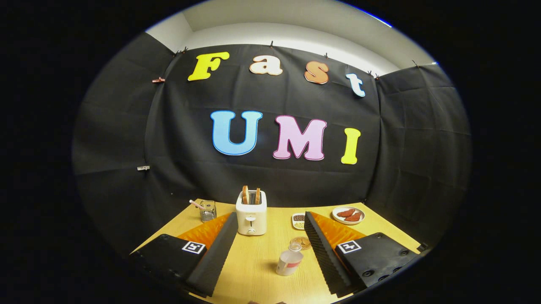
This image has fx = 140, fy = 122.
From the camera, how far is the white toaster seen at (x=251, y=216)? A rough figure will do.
approx. 0.46 metres

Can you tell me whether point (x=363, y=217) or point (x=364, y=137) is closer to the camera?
point (x=363, y=217)

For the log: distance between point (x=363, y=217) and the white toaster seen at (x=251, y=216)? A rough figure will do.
approx. 0.59 metres

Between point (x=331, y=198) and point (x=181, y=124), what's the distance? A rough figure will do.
approx. 1.20 metres

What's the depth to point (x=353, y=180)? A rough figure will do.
approx. 0.96 metres

